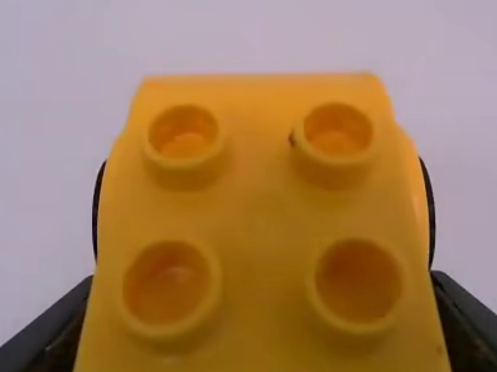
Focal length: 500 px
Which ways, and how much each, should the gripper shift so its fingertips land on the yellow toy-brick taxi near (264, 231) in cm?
0.1 left, 3.3 up, 2.0 back
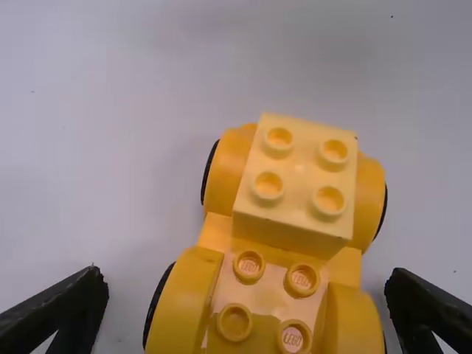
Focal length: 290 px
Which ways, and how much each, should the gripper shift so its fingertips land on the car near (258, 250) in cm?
0.4 right, 1.6 up, 0.2 back
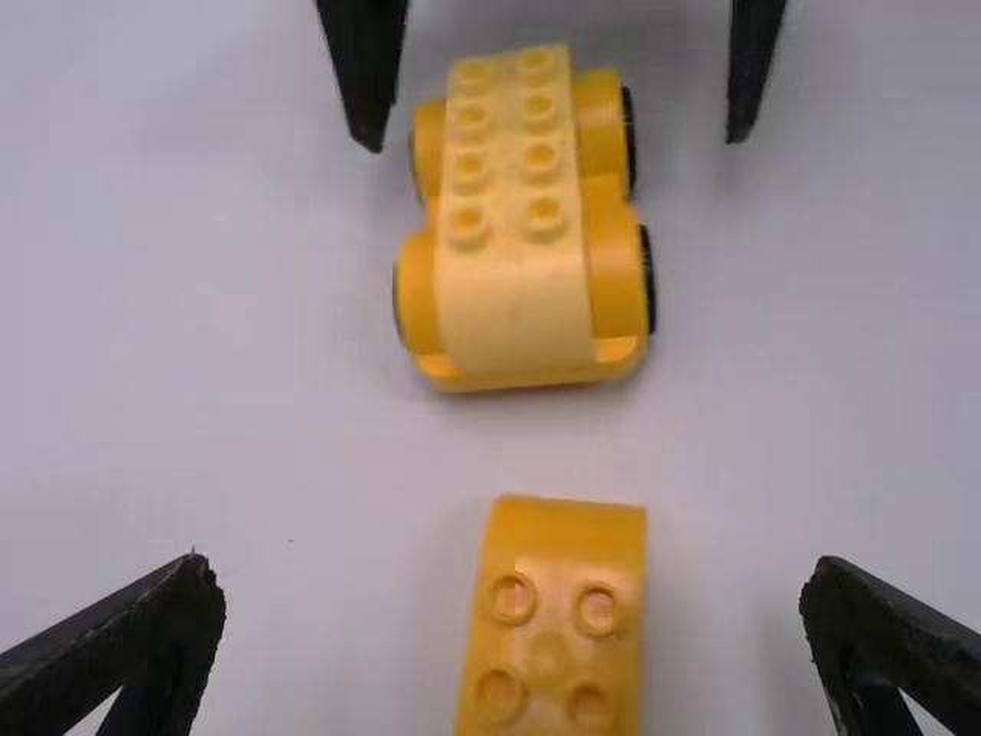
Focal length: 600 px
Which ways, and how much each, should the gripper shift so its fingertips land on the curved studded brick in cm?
0.8 right, 1.5 down, 0.4 forward
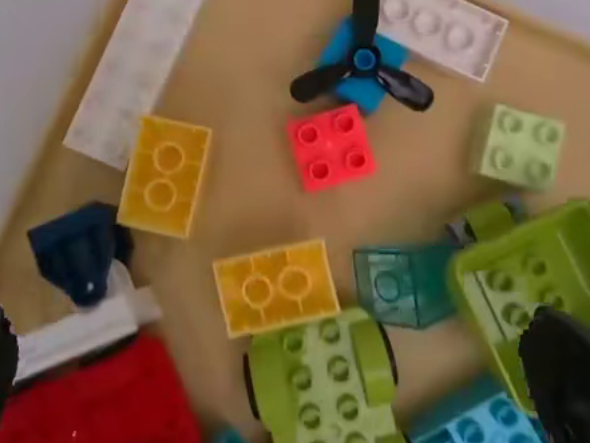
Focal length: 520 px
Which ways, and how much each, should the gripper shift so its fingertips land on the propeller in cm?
4.4 right, 0.7 up, 14.8 forward
